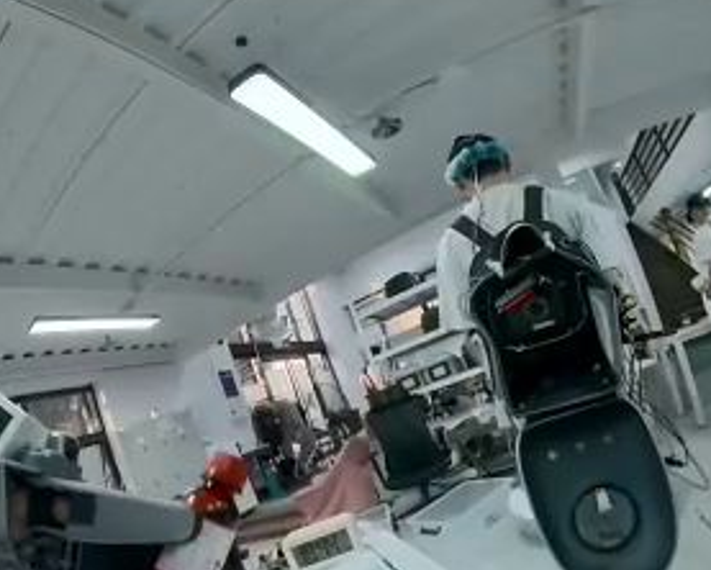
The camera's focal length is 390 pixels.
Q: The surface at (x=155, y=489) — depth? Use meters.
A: Estimated at 4.02 meters.
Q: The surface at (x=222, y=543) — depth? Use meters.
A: Estimated at 0.20 meters.
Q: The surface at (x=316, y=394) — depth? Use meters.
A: Estimated at 4.81 meters.
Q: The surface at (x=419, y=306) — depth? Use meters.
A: Estimated at 3.89 meters.
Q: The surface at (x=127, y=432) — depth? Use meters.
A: Estimated at 4.23 meters.
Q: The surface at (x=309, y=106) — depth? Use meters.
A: Estimated at 2.01 meters.
